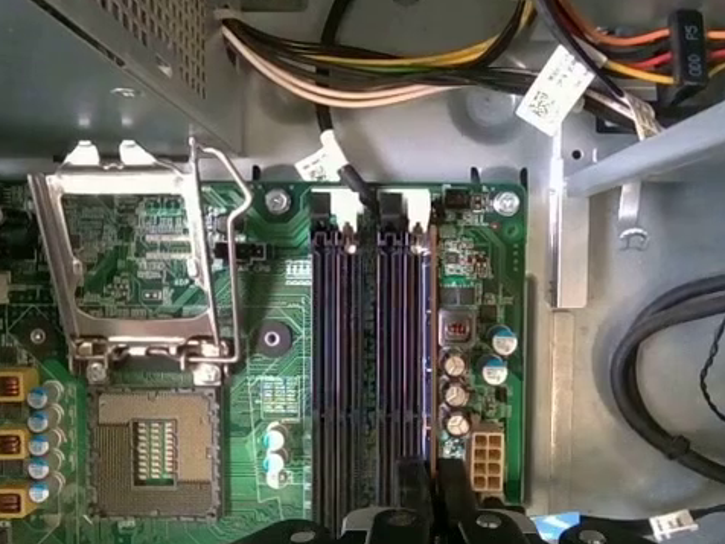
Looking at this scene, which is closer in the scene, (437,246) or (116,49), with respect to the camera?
(116,49)

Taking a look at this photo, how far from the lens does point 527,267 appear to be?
198 millimetres

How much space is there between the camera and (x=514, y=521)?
115 millimetres

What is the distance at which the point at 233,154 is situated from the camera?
19.5 cm

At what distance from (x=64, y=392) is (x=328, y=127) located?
0.119m

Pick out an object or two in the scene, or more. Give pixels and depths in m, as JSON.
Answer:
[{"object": "empty processor socket", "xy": [154, 451], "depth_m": 0.194}]

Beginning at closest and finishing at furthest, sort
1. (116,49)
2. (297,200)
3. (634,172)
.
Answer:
(116,49)
(634,172)
(297,200)

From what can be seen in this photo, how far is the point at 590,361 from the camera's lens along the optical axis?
205 mm

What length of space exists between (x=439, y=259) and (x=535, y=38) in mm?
77

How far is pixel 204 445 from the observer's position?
0.193m

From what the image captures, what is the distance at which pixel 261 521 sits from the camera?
0.194 meters

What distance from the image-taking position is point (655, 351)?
0.672 feet

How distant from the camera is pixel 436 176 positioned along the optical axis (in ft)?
0.658

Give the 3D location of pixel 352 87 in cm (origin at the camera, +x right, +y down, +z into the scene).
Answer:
(-0.3, -5.8, 19.1)

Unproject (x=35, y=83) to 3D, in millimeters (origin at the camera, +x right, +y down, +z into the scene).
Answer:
(-63, -37, 120)

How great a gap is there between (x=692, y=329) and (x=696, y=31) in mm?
99

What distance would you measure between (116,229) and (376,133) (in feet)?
0.292

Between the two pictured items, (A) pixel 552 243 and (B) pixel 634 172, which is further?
(A) pixel 552 243
